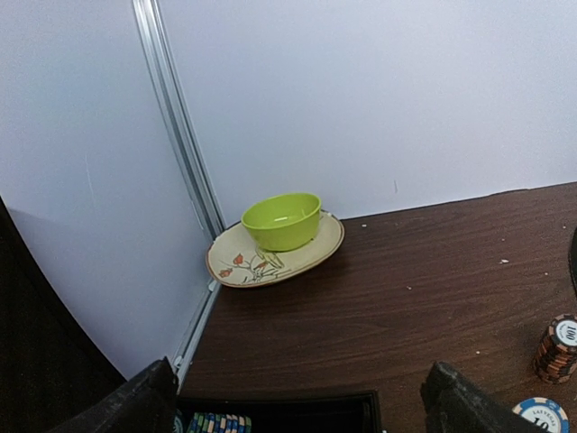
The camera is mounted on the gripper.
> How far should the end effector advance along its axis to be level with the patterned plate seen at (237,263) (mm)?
295 mm
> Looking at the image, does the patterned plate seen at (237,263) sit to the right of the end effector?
nope
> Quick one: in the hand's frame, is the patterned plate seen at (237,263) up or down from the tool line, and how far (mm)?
down by 134 mm
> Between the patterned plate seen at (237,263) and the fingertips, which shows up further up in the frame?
the patterned plate seen at (237,263)
